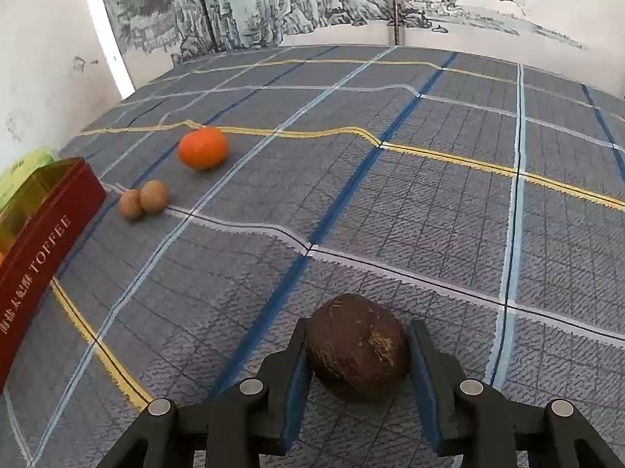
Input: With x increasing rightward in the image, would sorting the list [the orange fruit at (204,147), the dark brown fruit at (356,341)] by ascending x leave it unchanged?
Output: yes
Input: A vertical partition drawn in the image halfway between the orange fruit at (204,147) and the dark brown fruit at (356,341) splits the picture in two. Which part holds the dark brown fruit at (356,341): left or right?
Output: right
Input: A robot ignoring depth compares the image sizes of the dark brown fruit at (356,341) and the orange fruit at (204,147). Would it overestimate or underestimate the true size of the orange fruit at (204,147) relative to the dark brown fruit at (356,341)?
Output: underestimate
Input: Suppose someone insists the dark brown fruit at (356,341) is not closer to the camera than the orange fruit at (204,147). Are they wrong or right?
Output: wrong
